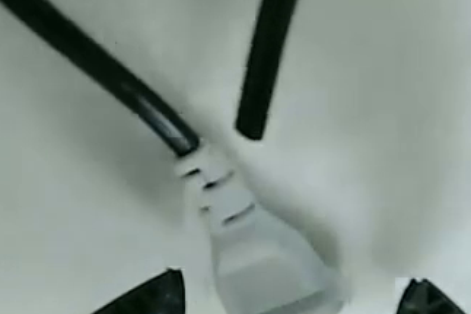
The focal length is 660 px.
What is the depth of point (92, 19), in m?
0.109
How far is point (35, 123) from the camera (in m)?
0.123
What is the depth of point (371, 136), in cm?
11.2
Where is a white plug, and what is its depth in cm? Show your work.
Position in the image: (274, 286)
Endpoints: (215, 276), (311, 247)
Size in the image = √((311 - 215)² + (276 - 247)²) = 100 px
Real size ≈ 1.9 cm
Depth = focal length × real size / size in the image = 660 × 1.9 / 100 = 12.5 cm
